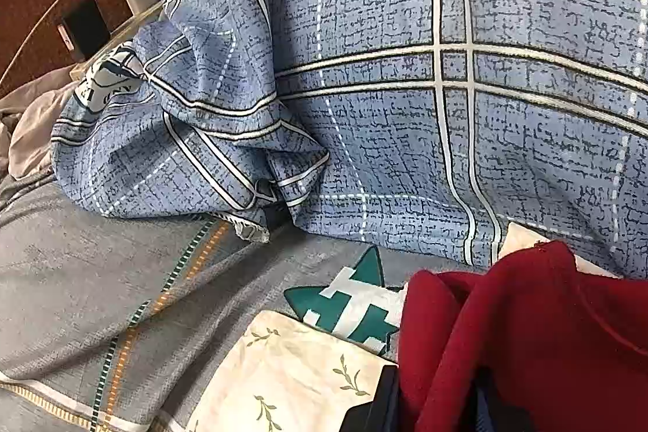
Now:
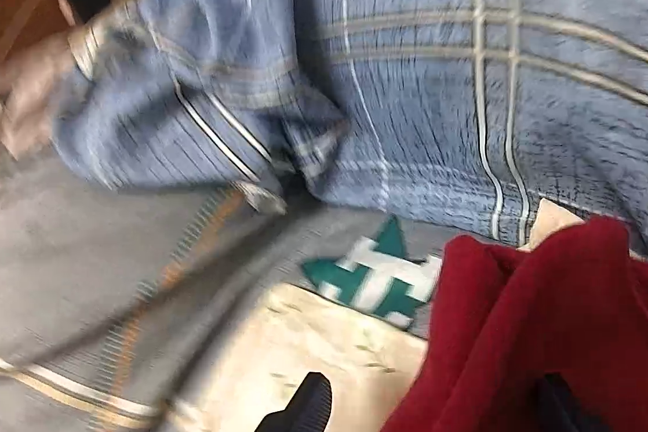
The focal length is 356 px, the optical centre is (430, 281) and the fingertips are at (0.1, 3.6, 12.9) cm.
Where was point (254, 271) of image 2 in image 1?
[239, 299]
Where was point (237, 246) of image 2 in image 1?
[223, 274]
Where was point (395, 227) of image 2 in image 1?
[373, 256]
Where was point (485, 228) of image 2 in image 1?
[459, 254]
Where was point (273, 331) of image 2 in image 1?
[255, 355]
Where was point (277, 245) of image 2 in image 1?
[262, 274]
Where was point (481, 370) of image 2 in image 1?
[445, 390]
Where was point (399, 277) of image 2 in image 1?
[376, 304]
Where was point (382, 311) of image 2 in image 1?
[359, 337]
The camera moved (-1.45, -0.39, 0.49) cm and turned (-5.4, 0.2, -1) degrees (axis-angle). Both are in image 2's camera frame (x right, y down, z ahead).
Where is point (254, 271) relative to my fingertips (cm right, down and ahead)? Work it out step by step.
Same point in image 1: (239, 299)
Lens distortion: too large to triangulate
Depth by eye ≈ 20.4 cm
Right of the camera ≈ -11.1 cm
Down from the camera ≈ -0.6 cm
From the fingertips = (right, down, depth) − fingertips = (-11.1, -0.6, 20.4) − (0.1, 3.6, 12.9) = (-11.2, -4.2, 7.5) cm
If I closed now, would that point be between the fingertips? no
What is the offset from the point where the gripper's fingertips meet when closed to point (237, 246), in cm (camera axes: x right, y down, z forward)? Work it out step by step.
Same point in image 1: (223, 274)
Lens distortion: too large to triangulate
Depth by eye ≈ 19.6 cm
Right of the camera ≈ -11.9 cm
Down from the camera ≈ -2.2 cm
From the fingertips = (right, down, depth) − fingertips = (-11.9, -2.2, 19.6) − (0.1, 3.6, 12.9) = (-12.0, -5.8, 6.7) cm
If I closed now, would that point be between the fingertips? no
